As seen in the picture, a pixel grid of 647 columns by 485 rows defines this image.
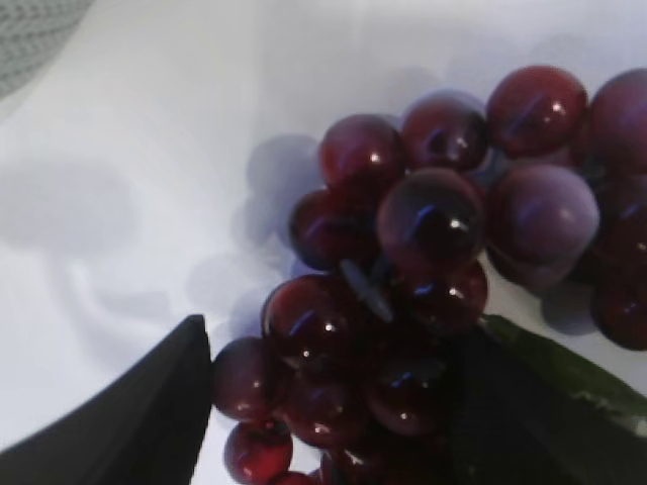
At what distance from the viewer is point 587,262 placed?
0.10 metres

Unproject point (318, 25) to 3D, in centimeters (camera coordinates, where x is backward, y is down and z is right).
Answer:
(-11.8, -4.7, -0.2)

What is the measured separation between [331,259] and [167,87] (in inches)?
2.53

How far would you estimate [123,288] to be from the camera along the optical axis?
0.480ft

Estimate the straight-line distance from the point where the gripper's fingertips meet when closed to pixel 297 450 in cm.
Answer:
5.5

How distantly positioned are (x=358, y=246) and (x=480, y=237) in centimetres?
2.6

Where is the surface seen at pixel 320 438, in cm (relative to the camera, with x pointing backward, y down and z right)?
(-10.1, 4.3, -0.1)

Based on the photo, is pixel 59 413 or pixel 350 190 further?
pixel 59 413

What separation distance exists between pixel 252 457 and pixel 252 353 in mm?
28

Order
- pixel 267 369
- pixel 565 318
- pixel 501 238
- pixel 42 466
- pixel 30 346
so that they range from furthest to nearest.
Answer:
pixel 30 346 > pixel 565 318 > pixel 267 369 > pixel 501 238 > pixel 42 466

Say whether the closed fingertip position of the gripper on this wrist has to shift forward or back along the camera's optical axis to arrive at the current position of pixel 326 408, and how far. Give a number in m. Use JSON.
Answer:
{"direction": "back", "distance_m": 0.023}

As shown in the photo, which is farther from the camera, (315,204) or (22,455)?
(315,204)

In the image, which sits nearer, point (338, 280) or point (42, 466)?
point (42, 466)

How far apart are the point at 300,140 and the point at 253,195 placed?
0.065ft

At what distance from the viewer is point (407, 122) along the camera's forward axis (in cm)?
10.2

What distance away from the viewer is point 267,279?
14.0cm

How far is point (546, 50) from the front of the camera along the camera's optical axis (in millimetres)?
114

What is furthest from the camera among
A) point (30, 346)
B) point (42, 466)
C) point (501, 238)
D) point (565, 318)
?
point (30, 346)

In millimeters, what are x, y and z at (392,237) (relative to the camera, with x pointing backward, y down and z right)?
(-81, 2, 11)

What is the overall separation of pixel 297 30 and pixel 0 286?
4.59 inches

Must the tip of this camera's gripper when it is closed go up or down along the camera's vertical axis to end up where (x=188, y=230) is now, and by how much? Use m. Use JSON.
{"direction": "up", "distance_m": 0.023}

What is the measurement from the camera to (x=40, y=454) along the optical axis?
2.59 inches

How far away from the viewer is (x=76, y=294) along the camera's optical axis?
5.86 inches

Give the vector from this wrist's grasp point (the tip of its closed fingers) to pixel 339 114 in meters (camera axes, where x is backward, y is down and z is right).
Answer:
(-0.003, -0.053, 0.005)

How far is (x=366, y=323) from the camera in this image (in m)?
0.10

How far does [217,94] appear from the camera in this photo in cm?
12.6

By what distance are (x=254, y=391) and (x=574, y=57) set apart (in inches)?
4.07
